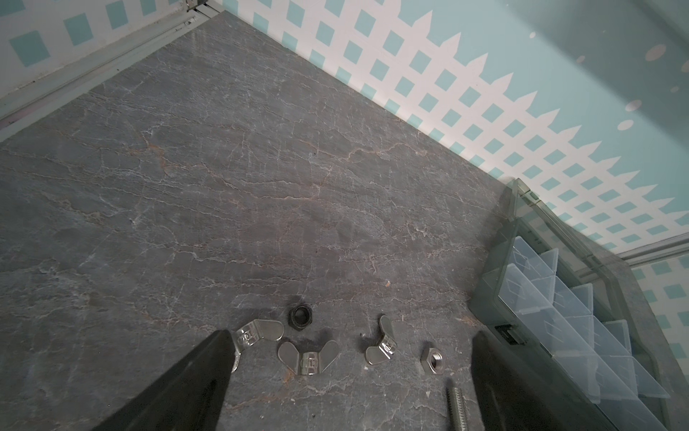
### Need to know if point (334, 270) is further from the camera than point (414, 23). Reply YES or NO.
NO

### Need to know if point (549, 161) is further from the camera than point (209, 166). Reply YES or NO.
YES

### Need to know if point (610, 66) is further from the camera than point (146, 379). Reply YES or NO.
YES

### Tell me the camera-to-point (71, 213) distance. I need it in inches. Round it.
8 inches

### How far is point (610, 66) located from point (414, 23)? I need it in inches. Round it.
13 inches

